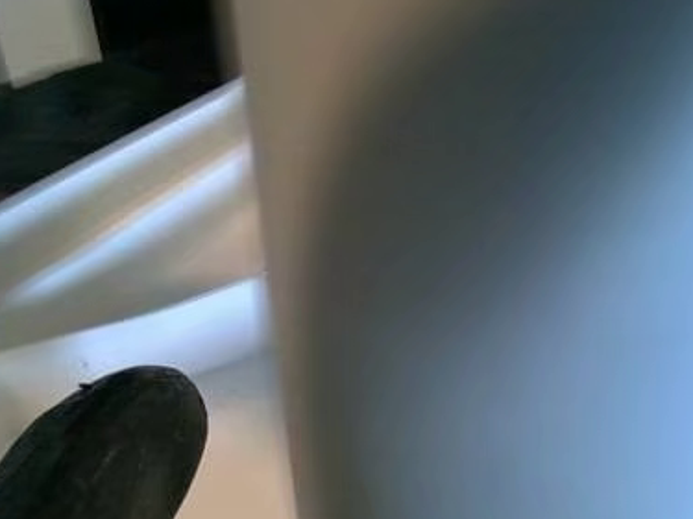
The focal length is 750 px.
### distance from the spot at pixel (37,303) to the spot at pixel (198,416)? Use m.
~0.19 metres

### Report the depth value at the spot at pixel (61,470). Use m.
~0.07 metres

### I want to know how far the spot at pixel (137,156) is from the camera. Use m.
~0.34 metres

